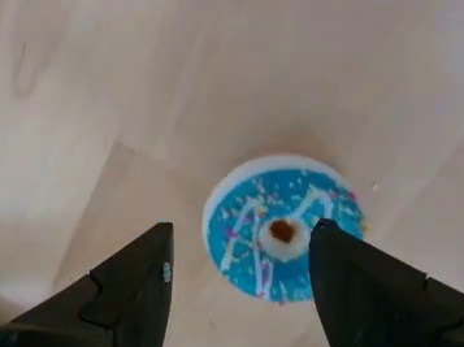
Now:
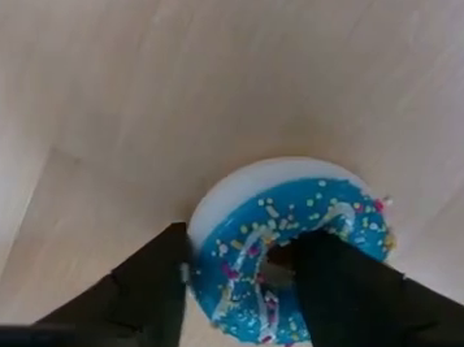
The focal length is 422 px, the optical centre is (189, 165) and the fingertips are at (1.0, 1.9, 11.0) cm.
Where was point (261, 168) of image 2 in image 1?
[260, 160]
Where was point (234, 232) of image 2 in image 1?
[232, 202]
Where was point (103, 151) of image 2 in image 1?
[152, 143]
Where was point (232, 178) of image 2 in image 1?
[240, 167]
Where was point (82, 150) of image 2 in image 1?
[137, 142]
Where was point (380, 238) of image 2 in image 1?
[355, 221]
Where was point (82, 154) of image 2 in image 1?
[137, 145]
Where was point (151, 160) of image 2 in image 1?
[186, 150]
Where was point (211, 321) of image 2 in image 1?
[219, 272]
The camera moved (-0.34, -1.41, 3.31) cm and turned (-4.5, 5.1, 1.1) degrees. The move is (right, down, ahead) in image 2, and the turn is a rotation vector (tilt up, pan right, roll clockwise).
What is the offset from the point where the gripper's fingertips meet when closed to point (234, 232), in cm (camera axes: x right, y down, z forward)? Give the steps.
Match in image 1: (232, 202)
Lens distortion: small
Without the rotation = (232, 202) rotated by (4.5, -5.1, -1.1) degrees = (195, 168)
Shift in y = 168 - 232 = -64 px
Pixels from centre = 168 - 165 = 3 px
Depth = (focal length × move down - pixels from centre × move ahead) / shift = (422 × (-1.41) - 3 × 3.31) / (-64) = (-595.02 - 9.93) / (-64) = -604.95 / (-64) = 9.5 cm
Right of the camera = (x - centre x) × depth / focal length = (234 - 189) × 9.5 / 422 = 1.0 cm
Down from the camera = (y - centre y) × depth / focal length = (232 - 165) × 9.5 / 422 = 1.5 cm
From the fingertips = (right, down, depth) - fingertips = (1.0, 1.5, 9.5) - (1.0, 1.9, 11.0) = (0.0, -0.4, -1.5) cm
Between the fingers? yes
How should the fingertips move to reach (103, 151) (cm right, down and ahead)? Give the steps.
Match in image 1: (152, 143)
Lens distortion: small
Without the rotation = (152, 143) rotated by (4.5, -5.1, -1.1) degrees = (113, 110)
Shift in y = 110 - 151 = -41 px
Pixels from centre = 110 - 165 = -55 px
Depth = (focal length × move down - pixels from centre × move ahead) / shift = (422 × (-1.41) - (-55) × 3.31) / (-41) = (-595.02 - (-182.05)) / (-41) = -412.97 / (-41) = 10.1 cm
Right of the camera = (x - centre x) × depth / focal length = (103 - 189) × 10.1 / 422 = -2.1 cm
Down from the camera = (y - centre y) × depth / focal length = (151 - 165) × 10.1 / 422 = -0.3 cm
From the fingertips = (right, down, depth) - fingertips = (-2.1, -0.3, 10.1) - (1.0, 1.9, 11.0) = (-3.1, -2.2, -0.9) cm
Between the fingers? no
